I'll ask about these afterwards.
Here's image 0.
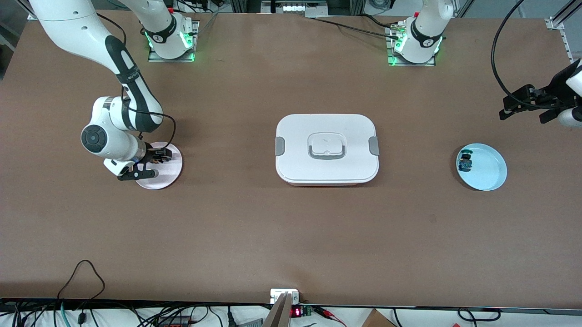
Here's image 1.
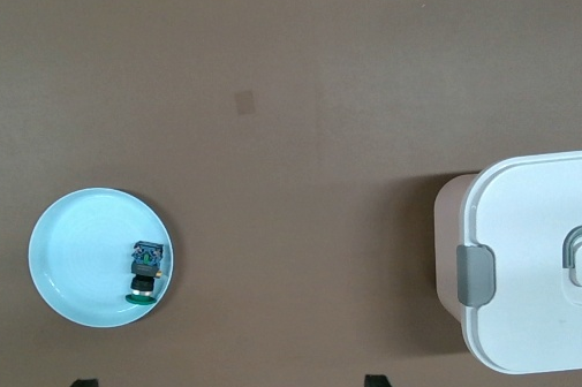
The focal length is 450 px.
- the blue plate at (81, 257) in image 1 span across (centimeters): 18.6
